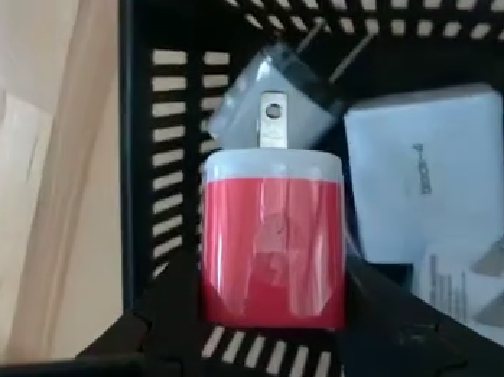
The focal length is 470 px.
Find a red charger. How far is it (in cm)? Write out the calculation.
Position in the image: (275, 260)
Edges: (273, 148), (273, 327)
Apparent size = 327 - 148 = 179 px
True size ≈ 3.3 cm
Depth = focal length × true size / apparent size = 470 × 3.3 / 179 = 8.7 cm
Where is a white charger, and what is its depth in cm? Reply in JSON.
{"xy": [425, 158], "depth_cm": 10.8}
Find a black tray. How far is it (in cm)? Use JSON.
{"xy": [153, 16], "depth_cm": 11.2}
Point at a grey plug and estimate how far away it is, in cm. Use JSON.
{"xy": [240, 116], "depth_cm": 12.6}
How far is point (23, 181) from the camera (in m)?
0.203
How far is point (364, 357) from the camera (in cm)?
8.2
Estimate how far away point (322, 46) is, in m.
0.142
